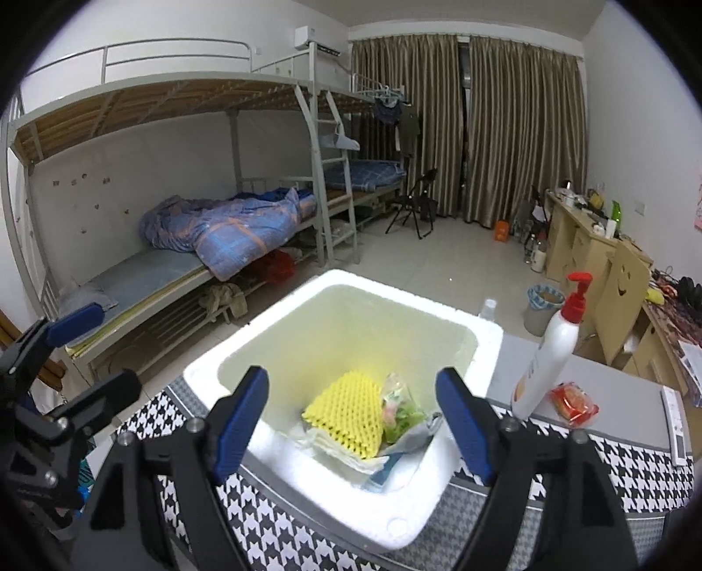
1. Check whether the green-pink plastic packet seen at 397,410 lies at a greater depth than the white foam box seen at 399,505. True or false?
true
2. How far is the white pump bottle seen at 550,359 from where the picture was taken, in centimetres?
21.9
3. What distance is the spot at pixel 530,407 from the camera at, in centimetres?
25.6
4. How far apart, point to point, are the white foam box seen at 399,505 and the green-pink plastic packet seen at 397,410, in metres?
0.119
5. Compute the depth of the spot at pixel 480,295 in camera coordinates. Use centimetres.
182.7
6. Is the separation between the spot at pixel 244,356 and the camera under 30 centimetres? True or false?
true
